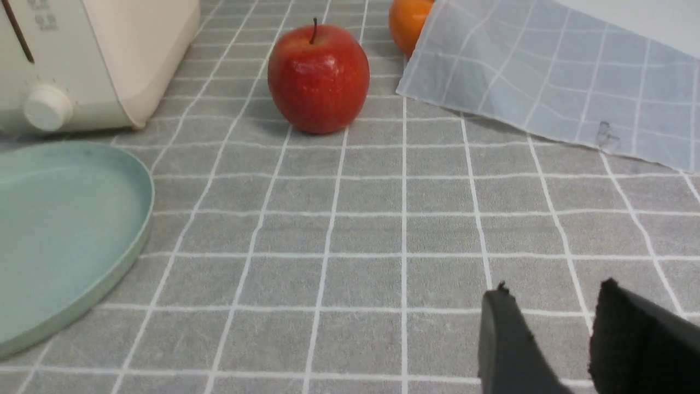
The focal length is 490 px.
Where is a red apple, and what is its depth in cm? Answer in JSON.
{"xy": [317, 64], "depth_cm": 36.6}
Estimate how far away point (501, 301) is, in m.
0.103
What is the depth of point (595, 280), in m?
0.281
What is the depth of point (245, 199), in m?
0.356
